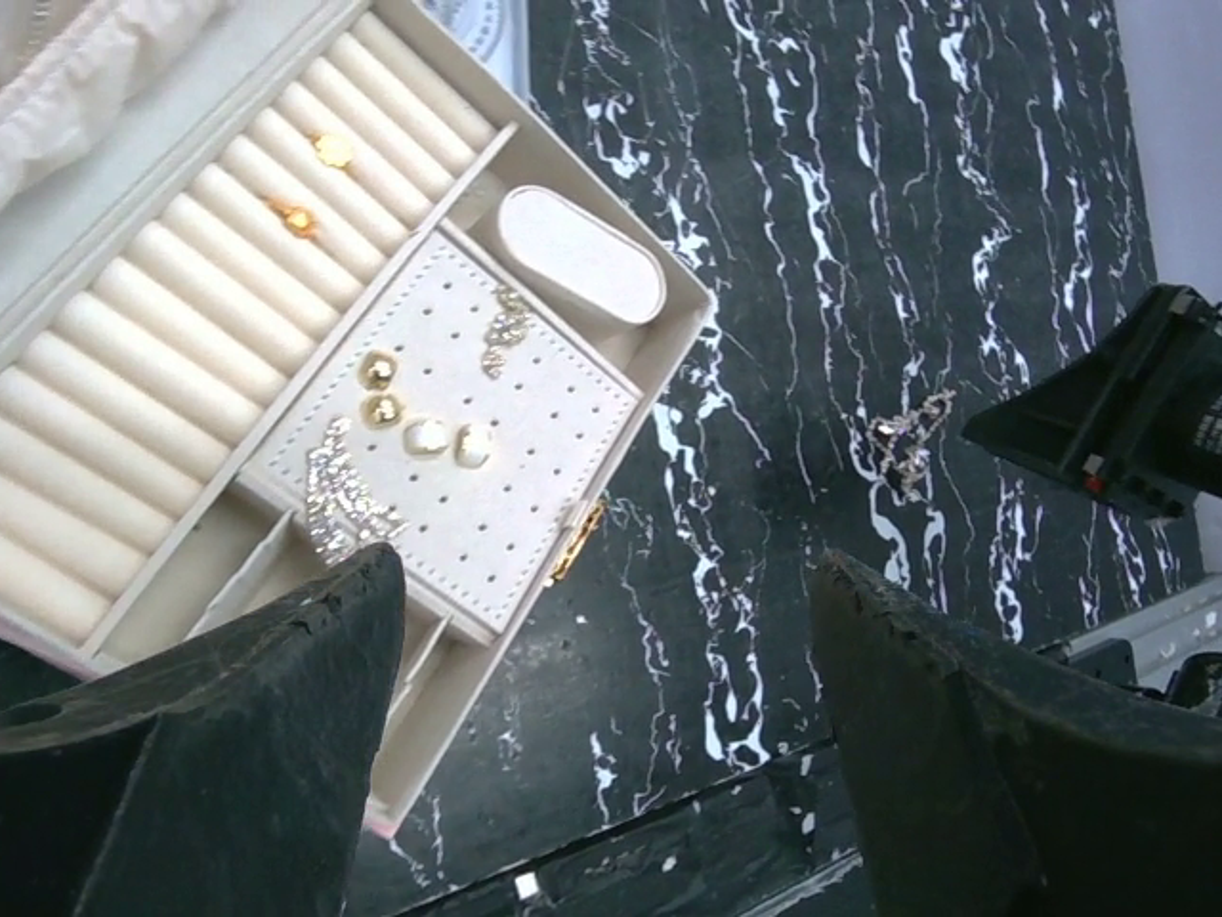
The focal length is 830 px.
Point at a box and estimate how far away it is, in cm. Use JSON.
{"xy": [235, 333], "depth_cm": 25.3}
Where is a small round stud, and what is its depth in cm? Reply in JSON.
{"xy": [426, 438], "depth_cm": 26.7}
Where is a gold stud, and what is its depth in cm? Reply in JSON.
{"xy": [377, 373], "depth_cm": 26.5}
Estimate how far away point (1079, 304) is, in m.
0.62
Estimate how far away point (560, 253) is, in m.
0.29
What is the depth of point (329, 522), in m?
0.25
